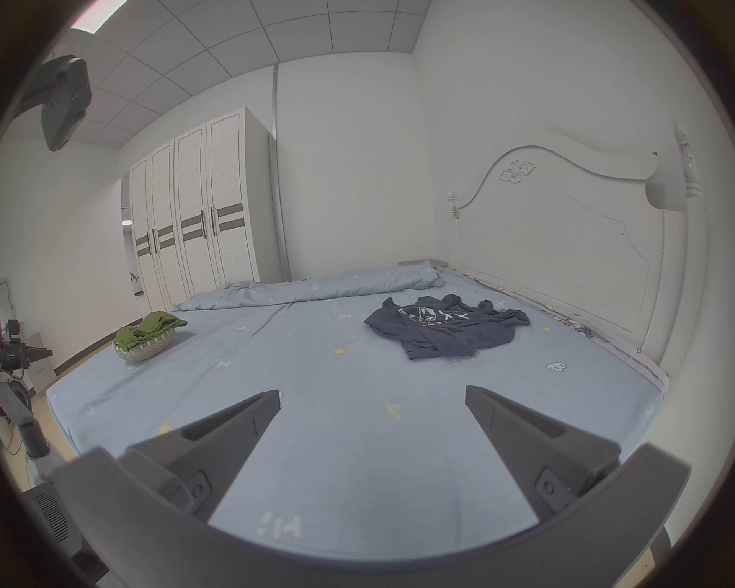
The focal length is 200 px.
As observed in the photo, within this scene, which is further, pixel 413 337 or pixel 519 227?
pixel 519 227

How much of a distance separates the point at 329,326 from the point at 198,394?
1.402ft

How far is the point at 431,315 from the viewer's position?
0.631 meters

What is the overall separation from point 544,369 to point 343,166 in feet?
6.792

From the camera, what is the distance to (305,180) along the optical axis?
1.735 meters

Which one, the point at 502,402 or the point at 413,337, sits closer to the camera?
the point at 502,402

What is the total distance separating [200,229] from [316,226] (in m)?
1.063

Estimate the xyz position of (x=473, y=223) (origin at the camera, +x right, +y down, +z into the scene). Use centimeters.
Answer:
(64.7, -43.2, 107.6)

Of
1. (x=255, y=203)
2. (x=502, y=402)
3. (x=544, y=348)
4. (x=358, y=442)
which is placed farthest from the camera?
(x=255, y=203)

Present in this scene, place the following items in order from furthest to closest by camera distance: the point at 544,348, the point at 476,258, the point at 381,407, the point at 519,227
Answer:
the point at 476,258
the point at 519,227
the point at 544,348
the point at 381,407

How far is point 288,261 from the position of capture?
194.3 cm

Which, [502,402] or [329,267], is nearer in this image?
[502,402]

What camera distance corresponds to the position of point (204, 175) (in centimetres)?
120.1

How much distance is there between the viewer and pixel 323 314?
2.514 feet

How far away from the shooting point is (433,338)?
1.505 ft

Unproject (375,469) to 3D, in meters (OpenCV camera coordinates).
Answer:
(0.011, 0.226, 0.206)

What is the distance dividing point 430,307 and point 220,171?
182.0 cm

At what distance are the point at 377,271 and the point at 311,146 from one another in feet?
5.104

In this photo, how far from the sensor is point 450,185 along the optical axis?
4.467 feet

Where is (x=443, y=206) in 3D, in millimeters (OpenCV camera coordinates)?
(671, -763, 1575)

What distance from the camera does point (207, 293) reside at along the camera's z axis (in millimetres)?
1093

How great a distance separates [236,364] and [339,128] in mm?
2151

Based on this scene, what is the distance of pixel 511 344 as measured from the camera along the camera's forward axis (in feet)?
1.420
